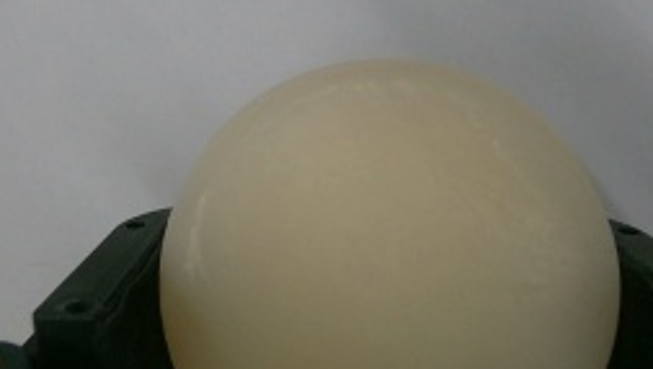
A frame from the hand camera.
Q1. How far from the camera would you say the spot at pixel (290,163) is, in inches? Answer in JSON.
A1. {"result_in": 3}

Q2. Estimate the distance between the camera and the spot at pixel (576,246). Use inches. Answer in JSON.
A2. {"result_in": 3}

Q3. Give me the depth of the spot at pixel (514,1). Use inches. Answer in JSON.
A3. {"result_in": 5}

Q4. distance from camera to the spot at pixel (34,344), in inches? Answer in JSON.
A4. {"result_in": 3}

